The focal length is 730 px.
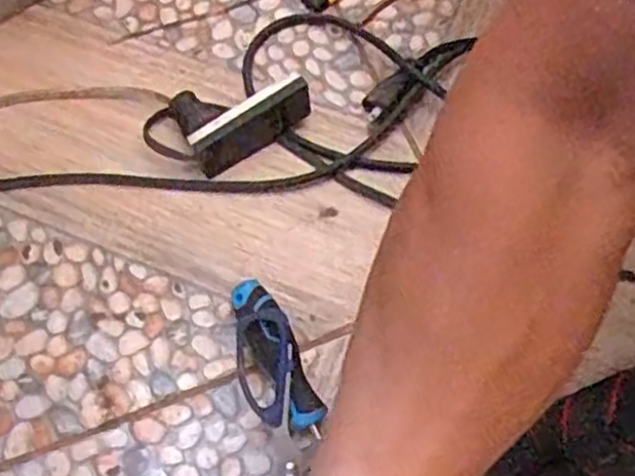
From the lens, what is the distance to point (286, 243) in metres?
0.58

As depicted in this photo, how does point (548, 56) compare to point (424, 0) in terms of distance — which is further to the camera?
point (424, 0)

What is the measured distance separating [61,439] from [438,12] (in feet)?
1.59

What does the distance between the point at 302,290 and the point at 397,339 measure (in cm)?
26.2

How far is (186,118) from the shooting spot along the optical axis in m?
0.59

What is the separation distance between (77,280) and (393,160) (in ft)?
0.90

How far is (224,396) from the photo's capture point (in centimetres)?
52.9

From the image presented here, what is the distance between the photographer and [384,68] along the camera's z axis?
0.65 m

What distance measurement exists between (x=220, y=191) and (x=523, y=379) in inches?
13.41

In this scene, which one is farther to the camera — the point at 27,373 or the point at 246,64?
the point at 246,64

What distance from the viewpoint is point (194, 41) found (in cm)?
64.7

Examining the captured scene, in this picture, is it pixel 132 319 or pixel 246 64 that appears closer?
pixel 132 319

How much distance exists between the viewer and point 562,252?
0.974 ft

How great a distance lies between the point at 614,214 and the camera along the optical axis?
29.8 cm

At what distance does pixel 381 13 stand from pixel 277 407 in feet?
1.23

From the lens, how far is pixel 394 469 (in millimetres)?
302

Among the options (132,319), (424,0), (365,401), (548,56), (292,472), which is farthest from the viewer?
(424,0)

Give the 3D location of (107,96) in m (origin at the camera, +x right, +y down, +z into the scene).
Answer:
(-0.179, -0.119, 0.612)

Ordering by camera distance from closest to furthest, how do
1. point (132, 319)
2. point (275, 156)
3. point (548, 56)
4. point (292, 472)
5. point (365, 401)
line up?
point (548, 56)
point (365, 401)
point (292, 472)
point (132, 319)
point (275, 156)

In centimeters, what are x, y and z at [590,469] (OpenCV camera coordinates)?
(17.3, 14.9, 48.4)

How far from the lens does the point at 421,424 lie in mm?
301

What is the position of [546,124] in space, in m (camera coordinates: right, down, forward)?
(0.083, -0.041, 0.283)

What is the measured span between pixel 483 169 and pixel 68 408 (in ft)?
1.19
